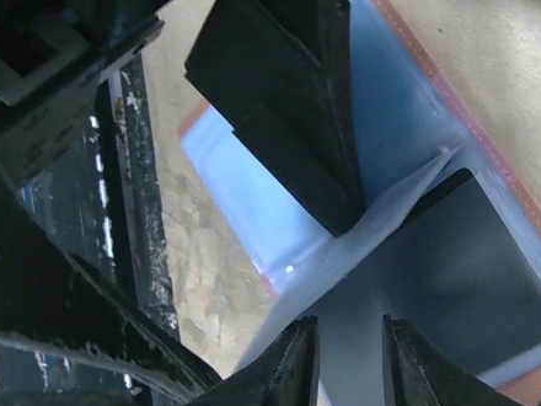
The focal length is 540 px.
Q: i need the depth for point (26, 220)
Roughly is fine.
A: 8cm
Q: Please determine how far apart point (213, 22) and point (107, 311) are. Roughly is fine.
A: 8cm
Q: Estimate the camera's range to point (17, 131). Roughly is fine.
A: 11cm
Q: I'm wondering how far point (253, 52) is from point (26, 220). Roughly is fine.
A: 8cm
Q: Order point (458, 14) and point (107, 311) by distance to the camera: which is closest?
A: point (107, 311)
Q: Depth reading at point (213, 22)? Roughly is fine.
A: 15cm
